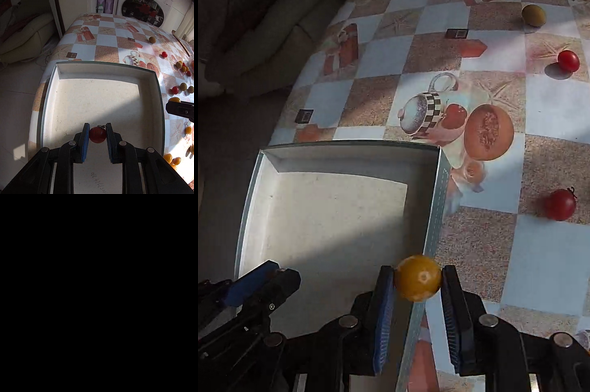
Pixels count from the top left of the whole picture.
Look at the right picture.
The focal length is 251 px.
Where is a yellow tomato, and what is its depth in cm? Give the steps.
Position in the image: (417, 278)
Edges: (418, 254), (418, 302)
Size in the image = 302 − 254 = 48 px
Real size ≈ 2.3 cm
Depth = focal length × real size / size in the image = 251 × 2.3 / 48 = 12.0 cm
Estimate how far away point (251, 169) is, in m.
1.215
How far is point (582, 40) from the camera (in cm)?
17.2
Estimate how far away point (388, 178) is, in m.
0.212
